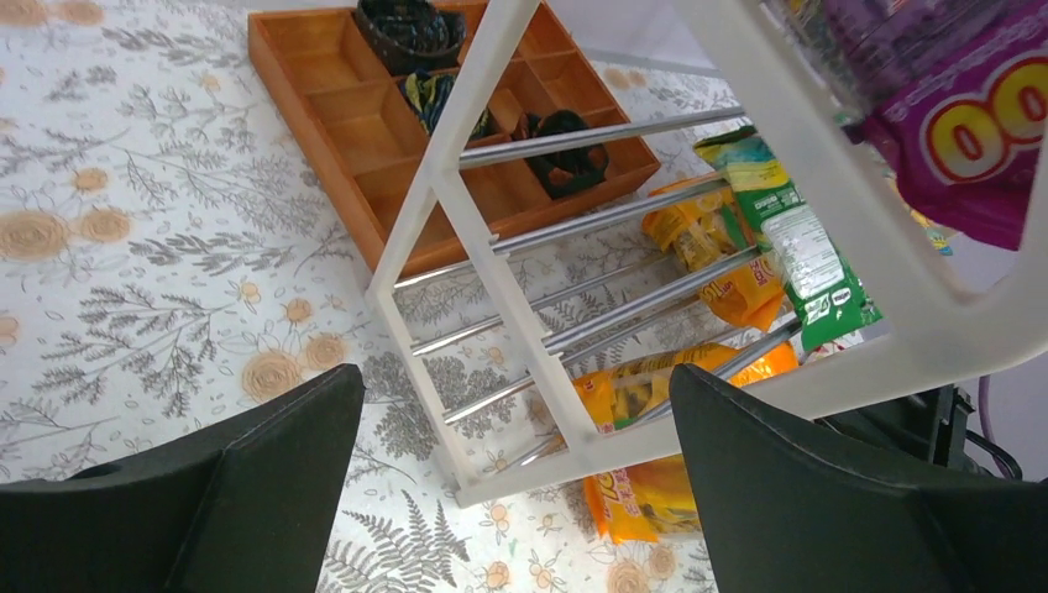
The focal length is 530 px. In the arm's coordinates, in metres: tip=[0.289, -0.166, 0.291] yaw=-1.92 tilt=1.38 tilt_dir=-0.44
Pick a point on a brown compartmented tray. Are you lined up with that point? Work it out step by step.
Brown compartmented tray: pixel (359, 124)
Going straight down, the gripper lands at: (352, 494)
Offset right in the picture ≈ -0.046 m
Offset up in the picture ≈ 0.327 m
Picture right, in the arm's axes = (cos(yaw), sin(yaw)) = (cos(-1.92), sin(-1.92)) = (-0.342, -0.940)
Picture up, in the arm's axes = (-sin(yaw), cos(yaw)) = (0.940, -0.342)
Move = offset right * picture right + offset up * picture up = -0.046 * (-0.342, -0.940) + 0.327 * (0.940, -0.342) = (0.323, -0.069) m
Target = tip + move = (0.289, -0.166) + (0.323, -0.069) = (0.612, -0.235) m
Distance to move = sqrt(0.323^2 + (-0.069)^2) = 0.330 m
Lined up (within 0.02 m)? 0.330 >= 0.02, so no
